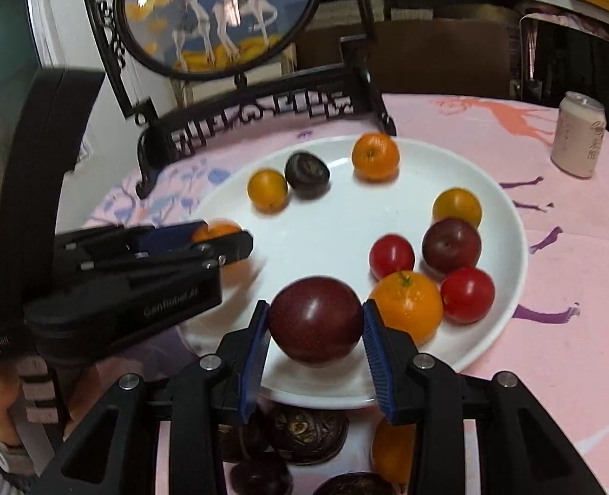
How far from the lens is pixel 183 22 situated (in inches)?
11.03

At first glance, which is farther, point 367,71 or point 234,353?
point 367,71

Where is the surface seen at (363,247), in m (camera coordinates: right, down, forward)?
(0.044, 0.000, 0.208)

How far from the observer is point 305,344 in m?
0.106

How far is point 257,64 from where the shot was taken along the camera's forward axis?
1.118 feet

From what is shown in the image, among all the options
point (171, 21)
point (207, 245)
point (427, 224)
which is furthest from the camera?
point (171, 21)

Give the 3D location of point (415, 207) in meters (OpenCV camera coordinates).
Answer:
(0.093, -0.033, 0.226)

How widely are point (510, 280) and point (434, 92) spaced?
39.34 inches

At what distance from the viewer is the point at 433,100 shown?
0.413m

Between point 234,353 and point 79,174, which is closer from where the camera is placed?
point 234,353

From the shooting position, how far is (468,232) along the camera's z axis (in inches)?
5.77

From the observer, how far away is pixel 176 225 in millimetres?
186

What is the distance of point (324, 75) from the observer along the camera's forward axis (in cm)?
35.6

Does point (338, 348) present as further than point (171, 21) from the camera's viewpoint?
No

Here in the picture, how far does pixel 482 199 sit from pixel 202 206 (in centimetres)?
23.7

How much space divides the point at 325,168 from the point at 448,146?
16.7 cm

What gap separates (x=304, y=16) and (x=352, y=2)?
79.1 cm

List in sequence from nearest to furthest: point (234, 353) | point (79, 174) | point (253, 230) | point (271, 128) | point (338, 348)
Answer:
point (234, 353) < point (338, 348) < point (253, 230) < point (271, 128) < point (79, 174)

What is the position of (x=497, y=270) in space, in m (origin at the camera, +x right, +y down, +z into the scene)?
(0.119, 0.016, 0.148)

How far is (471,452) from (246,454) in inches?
4.42

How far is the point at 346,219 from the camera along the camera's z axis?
0.771ft

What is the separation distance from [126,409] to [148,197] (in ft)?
1.315

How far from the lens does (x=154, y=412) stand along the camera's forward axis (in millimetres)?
65
